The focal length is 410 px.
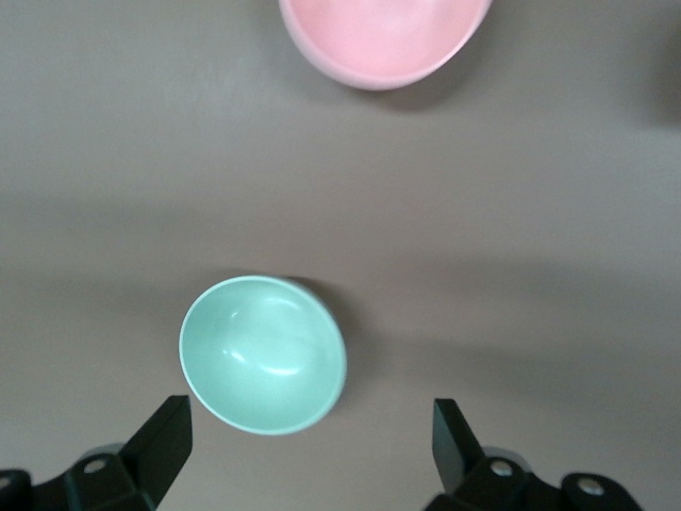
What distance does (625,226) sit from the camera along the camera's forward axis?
317mm

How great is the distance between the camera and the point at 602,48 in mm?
294

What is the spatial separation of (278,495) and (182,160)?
0.339 m

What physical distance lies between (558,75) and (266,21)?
0.225 m

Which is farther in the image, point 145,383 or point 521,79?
point 145,383

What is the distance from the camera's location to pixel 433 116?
31.8 cm

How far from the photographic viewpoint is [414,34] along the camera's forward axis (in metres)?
0.295

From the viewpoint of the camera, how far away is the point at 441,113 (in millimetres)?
317

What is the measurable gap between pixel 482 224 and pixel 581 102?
0.113 metres

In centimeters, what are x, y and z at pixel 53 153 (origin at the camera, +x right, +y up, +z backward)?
(-26.1, 9.3, -36.7)

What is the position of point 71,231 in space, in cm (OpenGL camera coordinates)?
(-25.4, 2.4, -38.1)

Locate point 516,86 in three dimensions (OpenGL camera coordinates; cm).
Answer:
(13.0, 12.8, -30.6)

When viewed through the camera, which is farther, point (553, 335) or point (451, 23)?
point (553, 335)

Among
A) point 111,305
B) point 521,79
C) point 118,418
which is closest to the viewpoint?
point 521,79

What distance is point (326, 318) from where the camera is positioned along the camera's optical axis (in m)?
0.331

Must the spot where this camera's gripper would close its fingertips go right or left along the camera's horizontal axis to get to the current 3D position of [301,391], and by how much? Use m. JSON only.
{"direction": "left", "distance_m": 0.025}

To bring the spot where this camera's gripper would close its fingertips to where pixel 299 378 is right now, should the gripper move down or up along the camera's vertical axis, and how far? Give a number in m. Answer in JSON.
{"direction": "down", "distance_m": 0.048}

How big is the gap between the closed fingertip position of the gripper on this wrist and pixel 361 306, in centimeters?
19.9

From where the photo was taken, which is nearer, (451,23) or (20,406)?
(451,23)

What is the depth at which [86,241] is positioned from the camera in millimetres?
381

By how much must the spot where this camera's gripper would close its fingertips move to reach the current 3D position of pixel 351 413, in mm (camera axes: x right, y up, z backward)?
(19, -86, -220)

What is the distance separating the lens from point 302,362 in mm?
369

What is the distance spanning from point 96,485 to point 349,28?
0.307 m

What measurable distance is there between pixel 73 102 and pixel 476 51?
33.8cm

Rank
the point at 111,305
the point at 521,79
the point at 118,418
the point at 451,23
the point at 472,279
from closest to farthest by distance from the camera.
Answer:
the point at 451,23 → the point at 521,79 → the point at 472,279 → the point at 111,305 → the point at 118,418

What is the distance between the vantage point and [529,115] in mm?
309

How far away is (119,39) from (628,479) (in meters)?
0.577
